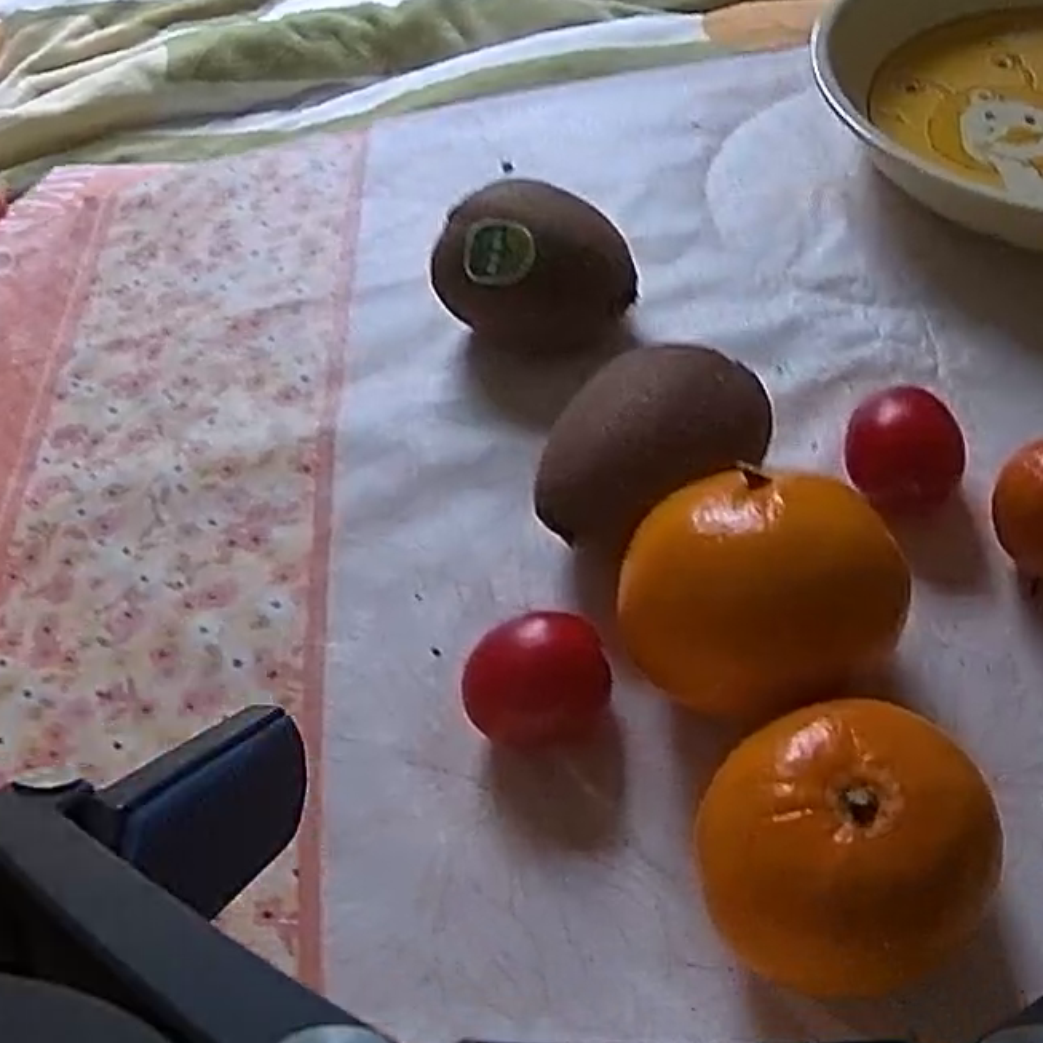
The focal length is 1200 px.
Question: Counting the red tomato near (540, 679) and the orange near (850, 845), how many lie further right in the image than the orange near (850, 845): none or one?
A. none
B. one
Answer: A.

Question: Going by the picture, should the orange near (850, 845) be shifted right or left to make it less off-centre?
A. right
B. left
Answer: B.

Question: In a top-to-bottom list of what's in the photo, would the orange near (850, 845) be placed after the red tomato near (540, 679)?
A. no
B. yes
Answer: B.

